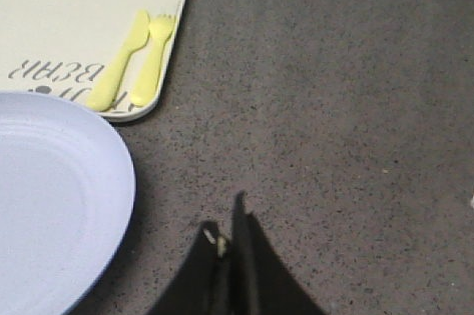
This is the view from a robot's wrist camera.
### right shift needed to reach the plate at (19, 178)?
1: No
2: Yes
1: No

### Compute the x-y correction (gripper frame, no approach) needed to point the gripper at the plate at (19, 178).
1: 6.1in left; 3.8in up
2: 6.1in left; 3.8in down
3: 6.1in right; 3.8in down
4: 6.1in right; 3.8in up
2: 6.1in left; 3.8in down

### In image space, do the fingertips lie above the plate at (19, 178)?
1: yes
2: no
2: no

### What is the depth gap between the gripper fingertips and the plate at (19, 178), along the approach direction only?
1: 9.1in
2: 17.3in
1: 9.1in

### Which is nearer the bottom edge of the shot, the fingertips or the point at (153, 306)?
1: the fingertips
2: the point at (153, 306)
2: the point at (153, 306)

